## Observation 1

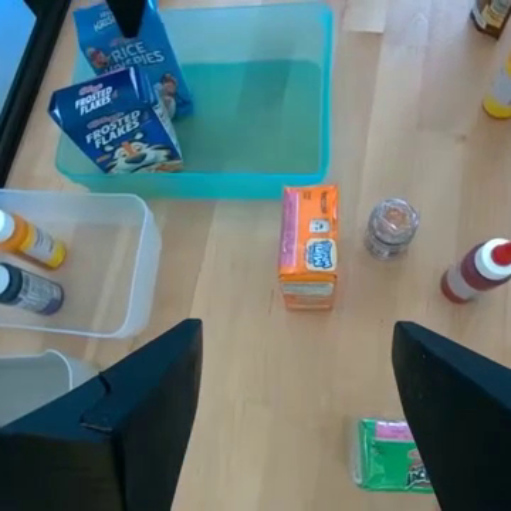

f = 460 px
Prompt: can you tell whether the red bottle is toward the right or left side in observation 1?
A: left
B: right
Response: B

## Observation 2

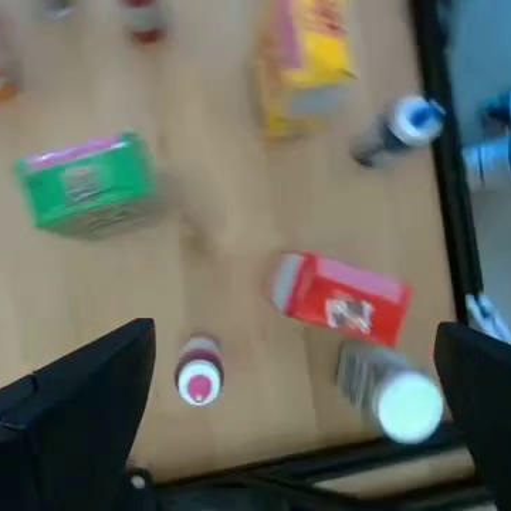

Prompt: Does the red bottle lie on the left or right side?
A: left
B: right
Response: A

